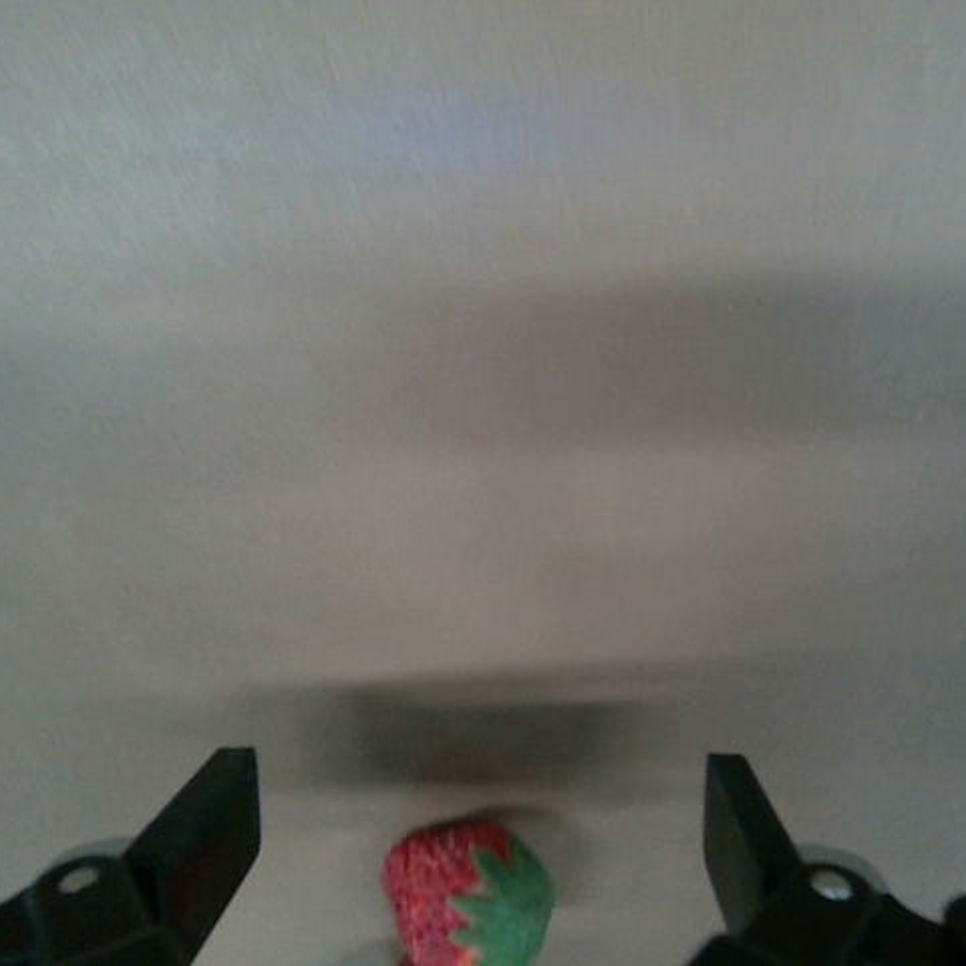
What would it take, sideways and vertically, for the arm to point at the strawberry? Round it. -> 0 in left and 1 in down
